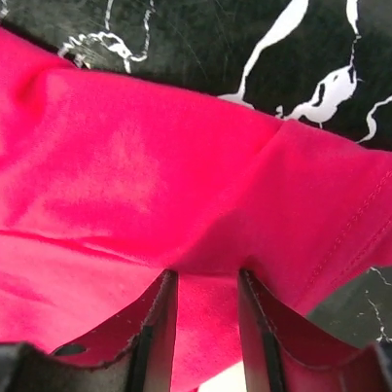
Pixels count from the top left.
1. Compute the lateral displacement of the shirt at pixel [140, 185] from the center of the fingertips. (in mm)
From here, 24 millimeters left.
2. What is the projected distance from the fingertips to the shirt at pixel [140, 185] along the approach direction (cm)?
The shirt at pixel [140, 185]: 2.0 centimeters.
